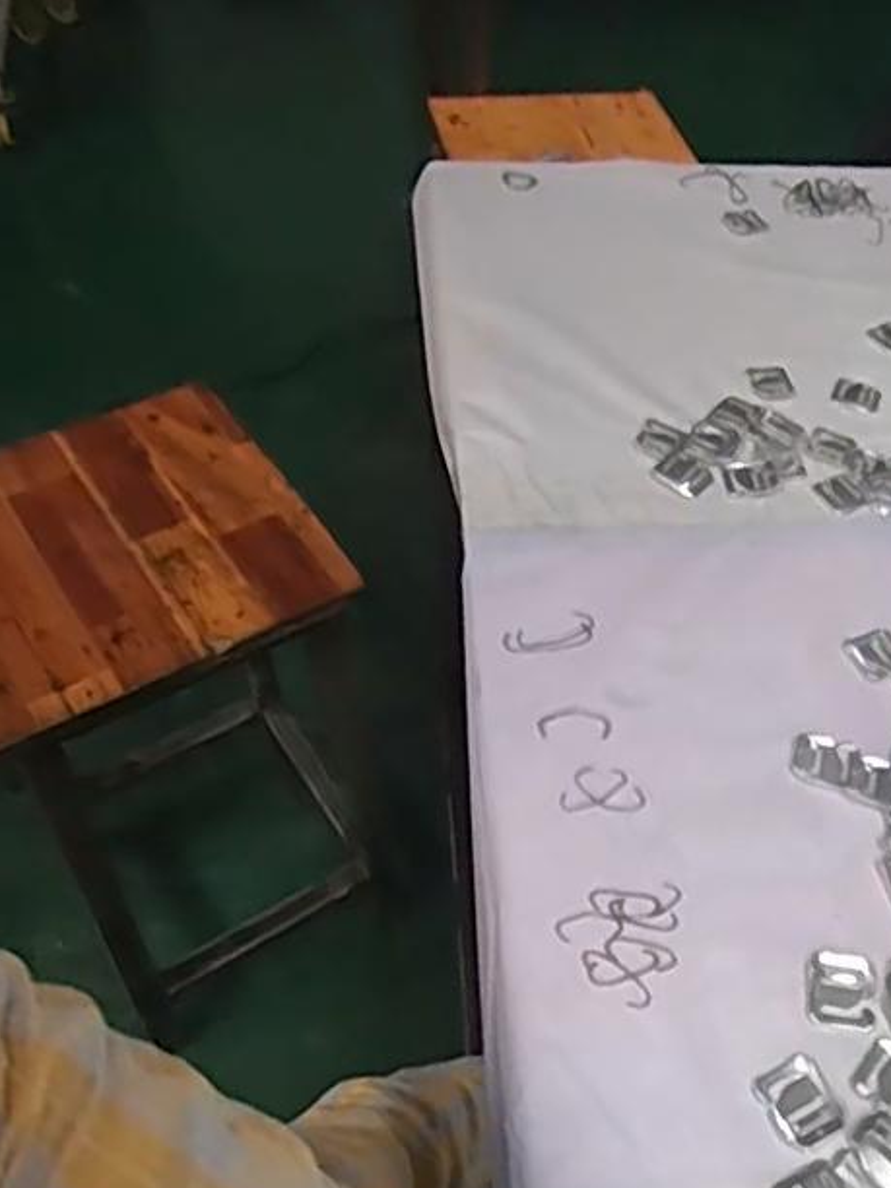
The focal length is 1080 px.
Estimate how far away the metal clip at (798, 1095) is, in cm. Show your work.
Endpoints: (776, 1065), (822, 1141)
True span ≈ 3.9 cm
Apparent span = √((822 - 776)² + (1141 - 1065)²) = 89 px
Depth = focal length · true span / apparent span = 1080 · 3.9 / 89 = 47.3 cm
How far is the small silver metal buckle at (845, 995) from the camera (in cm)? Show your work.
Endpoints: (840, 951), (840, 1028)
True span ≈ 3.6 cm
Apparent span = 1028 - 951 = 77 px
Depth = focal length · true span / apparent span = 1080 · 3.6 / 77 = 50.5 cm
